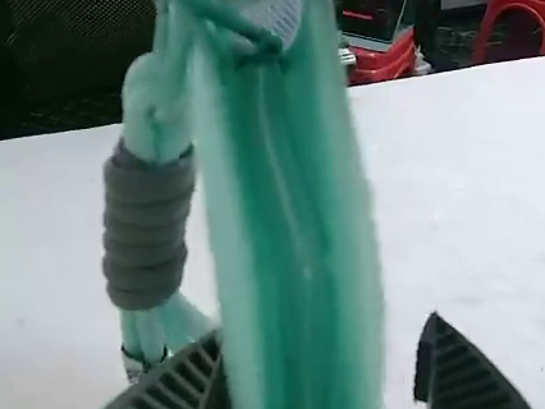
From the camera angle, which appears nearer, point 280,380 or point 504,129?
point 280,380

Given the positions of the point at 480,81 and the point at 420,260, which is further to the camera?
the point at 480,81

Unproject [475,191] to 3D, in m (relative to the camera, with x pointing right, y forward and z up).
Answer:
(0.137, 0.389, 0.009)

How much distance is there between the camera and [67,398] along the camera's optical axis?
0.273m

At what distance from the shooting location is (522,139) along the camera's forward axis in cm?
43.4

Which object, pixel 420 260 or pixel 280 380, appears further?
pixel 420 260

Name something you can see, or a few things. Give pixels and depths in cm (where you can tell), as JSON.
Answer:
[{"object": "green translucent pouch", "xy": [282, 234], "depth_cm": 10.2}, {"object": "grey ribbed band", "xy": [143, 226]}]

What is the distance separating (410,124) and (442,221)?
0.118 m

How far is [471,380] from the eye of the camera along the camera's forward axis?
0.355 feet

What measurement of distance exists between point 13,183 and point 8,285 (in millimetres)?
106

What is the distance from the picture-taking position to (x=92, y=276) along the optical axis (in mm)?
337

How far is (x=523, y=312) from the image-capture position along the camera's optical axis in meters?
0.306

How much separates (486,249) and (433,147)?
0.368ft

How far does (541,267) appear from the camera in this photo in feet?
1.085

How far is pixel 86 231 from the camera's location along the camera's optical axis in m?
0.369

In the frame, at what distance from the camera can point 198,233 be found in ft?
1.196

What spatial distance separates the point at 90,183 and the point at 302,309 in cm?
33.8

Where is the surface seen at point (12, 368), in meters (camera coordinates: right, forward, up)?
(-0.129, 0.289, -0.082)
